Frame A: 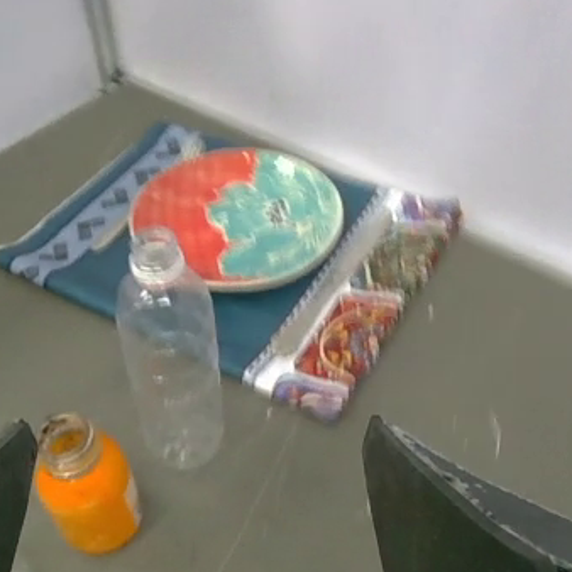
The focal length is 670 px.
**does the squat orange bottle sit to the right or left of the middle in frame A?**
Left

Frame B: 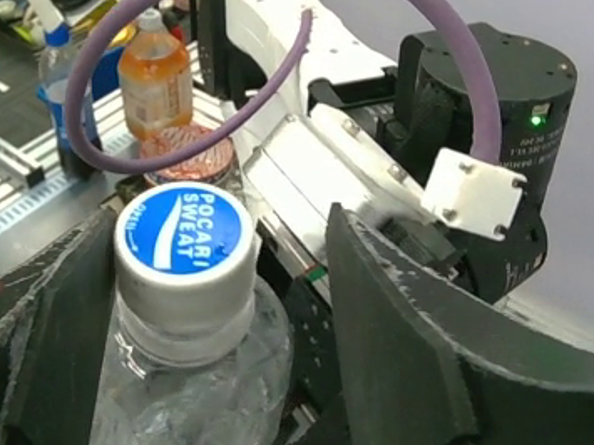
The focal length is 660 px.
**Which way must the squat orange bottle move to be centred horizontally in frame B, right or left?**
Right

